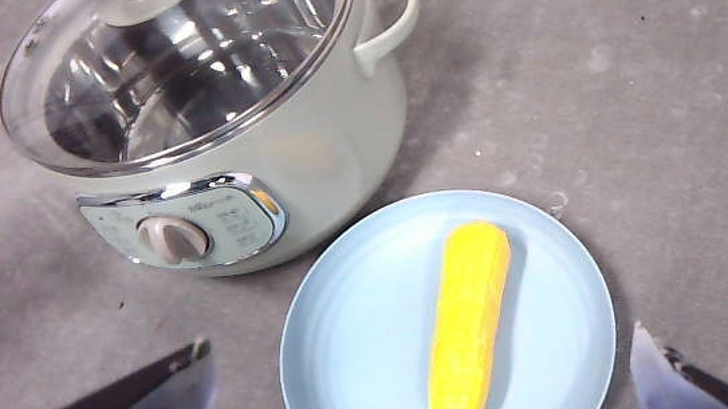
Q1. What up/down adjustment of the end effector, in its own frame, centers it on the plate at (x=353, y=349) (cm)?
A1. 13.1 cm down

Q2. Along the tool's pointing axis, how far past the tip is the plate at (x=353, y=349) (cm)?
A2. 21.6 cm

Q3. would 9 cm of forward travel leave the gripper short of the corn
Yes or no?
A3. Yes

